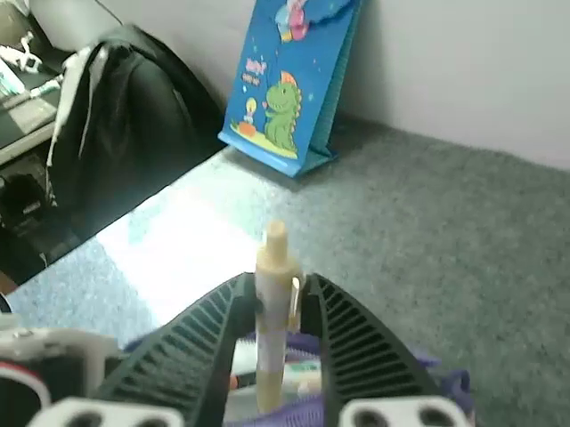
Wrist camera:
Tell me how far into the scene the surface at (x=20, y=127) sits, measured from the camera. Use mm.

1077 mm, roughly.

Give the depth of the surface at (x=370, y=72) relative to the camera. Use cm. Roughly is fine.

55 cm.

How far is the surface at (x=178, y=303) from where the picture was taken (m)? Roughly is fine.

The surface at (x=178, y=303) sits about 0.44 m away.

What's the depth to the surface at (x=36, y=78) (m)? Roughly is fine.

Its depth is about 1.46 m.

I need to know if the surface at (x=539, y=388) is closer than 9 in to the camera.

no

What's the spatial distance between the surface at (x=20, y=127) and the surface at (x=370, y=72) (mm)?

Approximately 990 mm.

